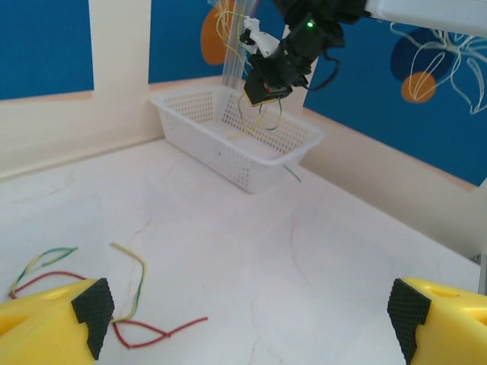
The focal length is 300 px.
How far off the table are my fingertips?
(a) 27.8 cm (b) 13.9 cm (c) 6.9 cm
a
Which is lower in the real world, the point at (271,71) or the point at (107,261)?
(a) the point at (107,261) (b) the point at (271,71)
a
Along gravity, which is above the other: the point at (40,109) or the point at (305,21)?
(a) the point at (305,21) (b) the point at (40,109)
a
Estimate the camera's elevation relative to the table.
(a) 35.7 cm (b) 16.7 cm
a
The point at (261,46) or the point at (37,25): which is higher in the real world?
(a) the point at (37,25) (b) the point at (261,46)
b
